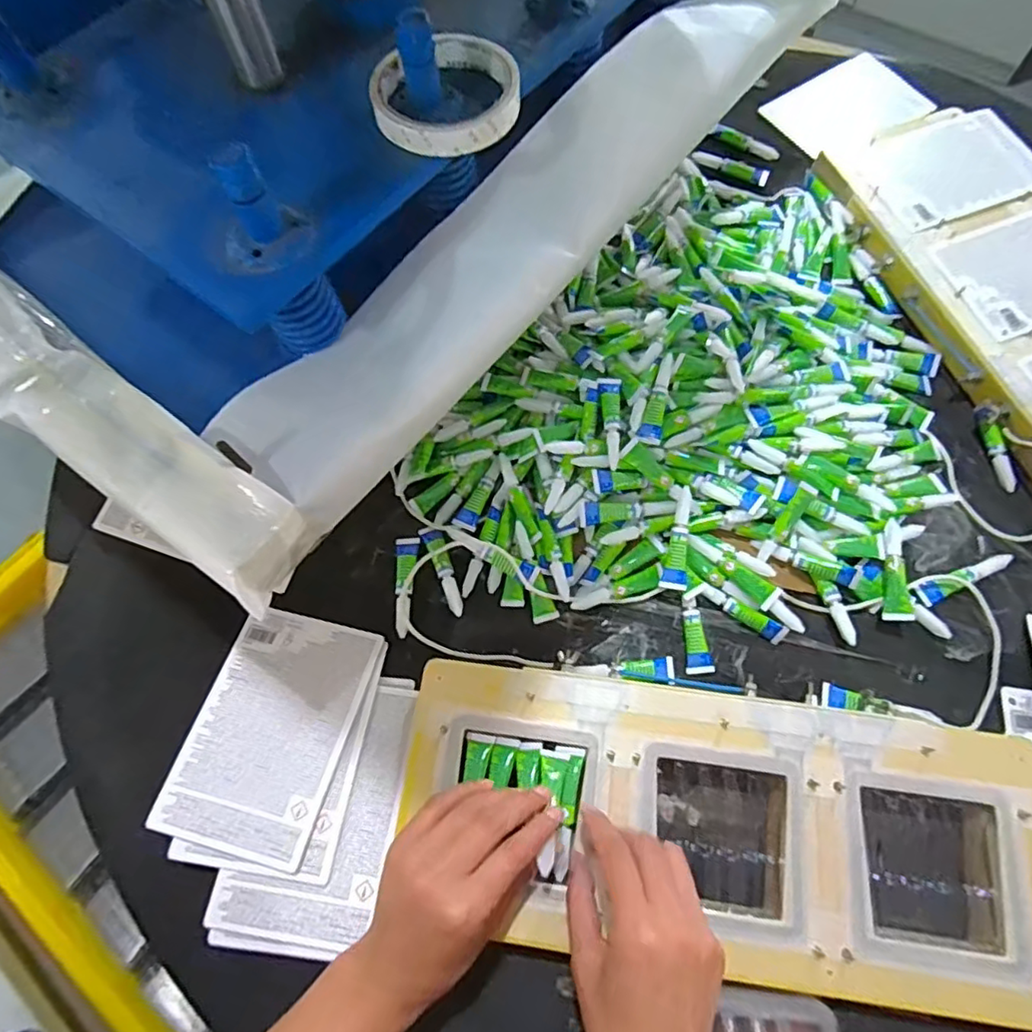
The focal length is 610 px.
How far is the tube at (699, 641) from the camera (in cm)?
47.6
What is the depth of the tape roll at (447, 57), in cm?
37.2
